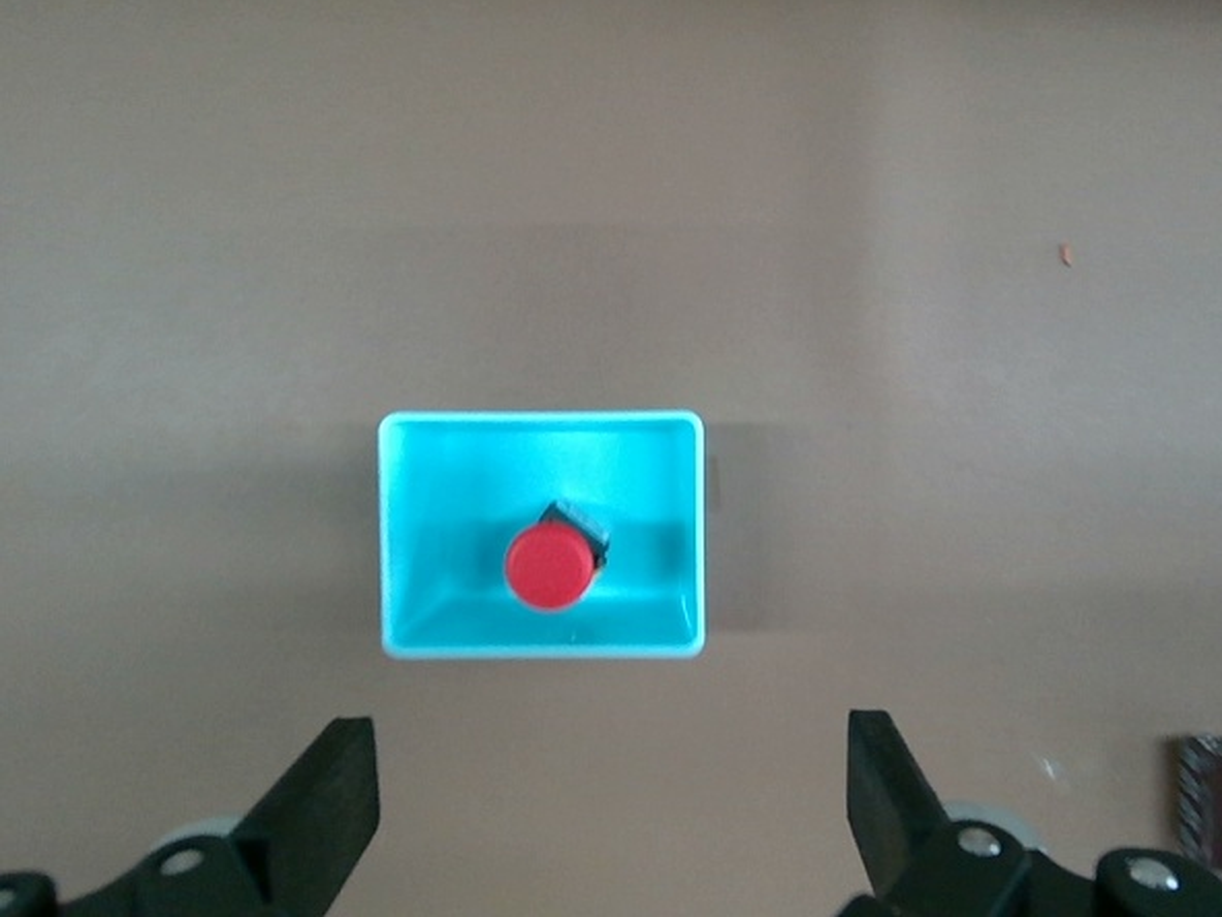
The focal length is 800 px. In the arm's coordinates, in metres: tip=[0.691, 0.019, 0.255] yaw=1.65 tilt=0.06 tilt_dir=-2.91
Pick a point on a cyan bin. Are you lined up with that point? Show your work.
Cyan bin: at (436, 548)
Going straight down, the gripper lands at: (653, 535)
Offset right in the picture: about -0.112 m
Offset up in the picture: about -0.003 m
Picture right, in the arm's axes = (cos(yaw), sin(yaw)) = (cos(1.65), sin(1.65)) = (-0.079, 0.997)
Picture up, in the arm's axes = (-sin(yaw), cos(yaw)) = (-0.997, -0.079)
Move = offset right * picture right + offset up * picture up = -0.112 * (-0.079, 0.997) + (-0.003) * (-0.997, -0.079) = (0.012, -0.111) m
New position = tip + move = (0.691, 0.019) + (0.012, -0.111) = (0.703, -0.092) m
Length of the move = sqrt(0.012^2 + (-0.111)^2) = 0.112 m
Lined up (within 0.02 m)? 0.112 >= 0.02, so no
